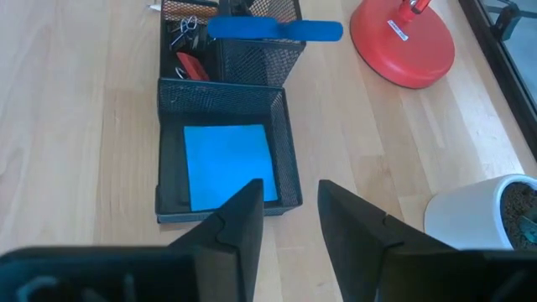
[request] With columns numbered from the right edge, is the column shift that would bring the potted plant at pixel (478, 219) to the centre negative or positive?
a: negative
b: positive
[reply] b: positive
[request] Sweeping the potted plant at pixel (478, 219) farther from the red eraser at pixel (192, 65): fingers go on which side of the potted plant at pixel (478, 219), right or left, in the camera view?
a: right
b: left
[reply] b: left
